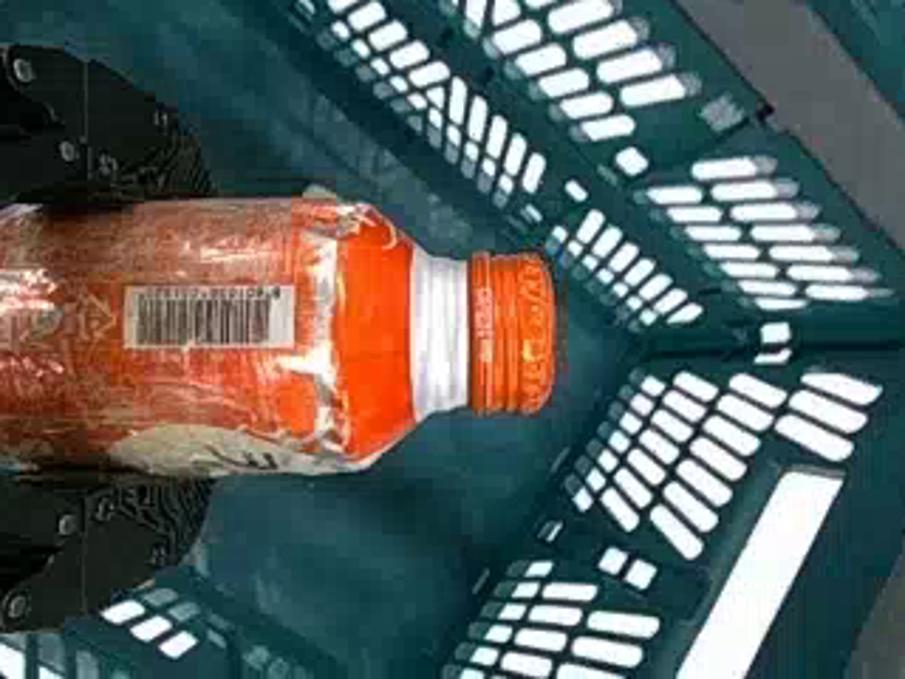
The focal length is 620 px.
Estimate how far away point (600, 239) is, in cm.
34.0
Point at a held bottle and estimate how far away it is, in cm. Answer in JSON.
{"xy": [190, 332], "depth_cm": 13.1}
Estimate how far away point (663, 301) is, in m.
0.35
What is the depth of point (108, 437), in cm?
13.7
